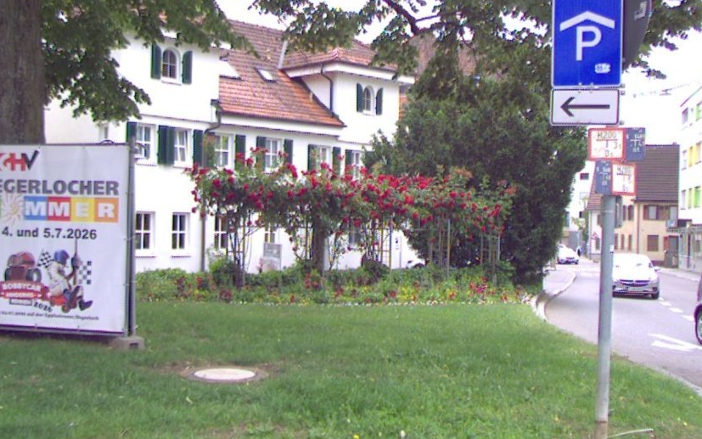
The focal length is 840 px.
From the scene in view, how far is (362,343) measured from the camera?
8.62 m

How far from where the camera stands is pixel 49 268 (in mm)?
8105

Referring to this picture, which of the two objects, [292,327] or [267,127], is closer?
[292,327]

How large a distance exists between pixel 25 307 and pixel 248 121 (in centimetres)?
2026

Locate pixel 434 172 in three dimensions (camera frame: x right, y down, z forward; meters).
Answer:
(2.47, -1.35, 25.80)

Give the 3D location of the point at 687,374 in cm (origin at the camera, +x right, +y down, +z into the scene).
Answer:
(374, 168, 978)

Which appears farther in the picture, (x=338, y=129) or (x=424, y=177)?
(x=338, y=129)

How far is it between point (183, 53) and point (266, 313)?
16.5 m

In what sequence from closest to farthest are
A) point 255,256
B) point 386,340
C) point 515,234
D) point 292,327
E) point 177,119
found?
point 386,340 → point 292,327 → point 515,234 → point 177,119 → point 255,256

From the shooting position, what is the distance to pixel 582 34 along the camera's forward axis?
543cm

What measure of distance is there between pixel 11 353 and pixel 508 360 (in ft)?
15.2

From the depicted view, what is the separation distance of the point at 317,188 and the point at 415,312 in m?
5.16

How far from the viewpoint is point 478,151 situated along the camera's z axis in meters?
24.4

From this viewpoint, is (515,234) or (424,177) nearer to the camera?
(424,177)

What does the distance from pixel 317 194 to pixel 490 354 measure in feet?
32.2

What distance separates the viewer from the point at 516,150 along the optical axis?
78.2 ft

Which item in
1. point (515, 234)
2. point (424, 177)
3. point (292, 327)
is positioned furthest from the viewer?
point (515, 234)

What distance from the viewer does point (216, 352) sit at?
7.85m

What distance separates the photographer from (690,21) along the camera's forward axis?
1088 centimetres

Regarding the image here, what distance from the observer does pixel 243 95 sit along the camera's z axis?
95.5ft

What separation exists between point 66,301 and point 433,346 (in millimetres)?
3795

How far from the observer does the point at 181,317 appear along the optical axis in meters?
9.99

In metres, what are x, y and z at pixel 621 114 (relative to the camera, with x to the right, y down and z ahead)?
(1.68, -0.63, 5.43)
